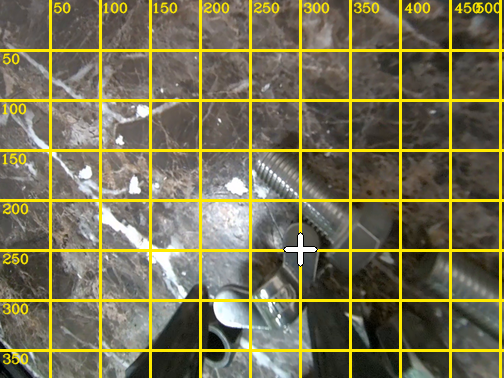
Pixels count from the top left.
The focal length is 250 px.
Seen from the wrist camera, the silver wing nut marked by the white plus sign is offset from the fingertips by 1.8 cm right.
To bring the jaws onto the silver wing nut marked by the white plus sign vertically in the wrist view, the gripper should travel 0.8 cm up.
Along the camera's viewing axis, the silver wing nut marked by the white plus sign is 10.3 cm out.
